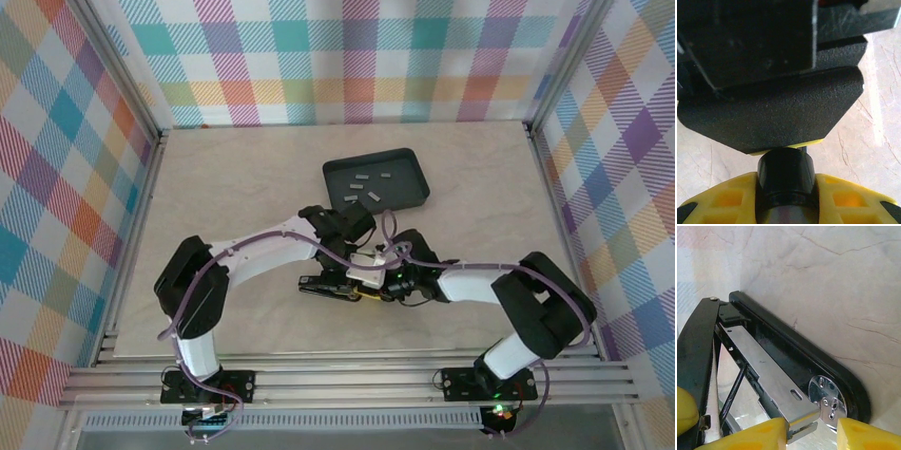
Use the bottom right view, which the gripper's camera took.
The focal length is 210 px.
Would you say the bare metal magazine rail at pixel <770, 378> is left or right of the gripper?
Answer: That's left.
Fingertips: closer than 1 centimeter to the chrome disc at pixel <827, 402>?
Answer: No
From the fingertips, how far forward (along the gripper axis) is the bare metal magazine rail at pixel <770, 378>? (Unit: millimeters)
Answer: Around 27 millimeters to go.
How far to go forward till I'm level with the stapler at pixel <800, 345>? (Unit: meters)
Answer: 0.043 meters along the approach axis.
